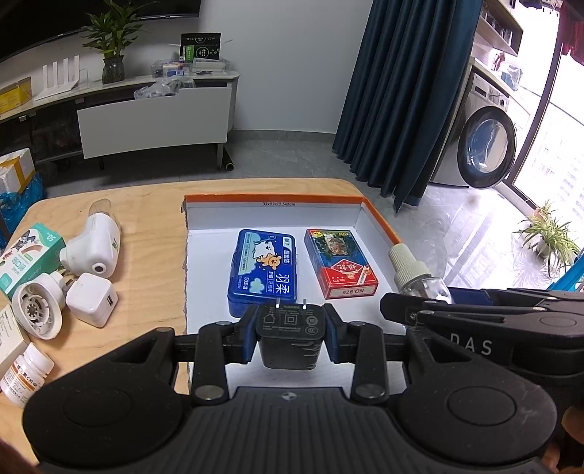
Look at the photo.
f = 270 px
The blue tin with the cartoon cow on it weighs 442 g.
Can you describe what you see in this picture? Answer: A black gripper holds a small dark block over a white tray containing a blue tin and a red box, on a wooden table with white gadgets and cartons to the left, and a curtain and washing machine behind.
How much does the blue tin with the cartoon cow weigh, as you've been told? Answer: 442 g
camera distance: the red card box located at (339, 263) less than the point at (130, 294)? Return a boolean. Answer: false
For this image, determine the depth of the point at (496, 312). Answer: roughly 9.7 cm
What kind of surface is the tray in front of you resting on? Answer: A light wooden tabletop
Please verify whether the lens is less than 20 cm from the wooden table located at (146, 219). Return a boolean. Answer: false
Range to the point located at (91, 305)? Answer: roughly 18.6 cm
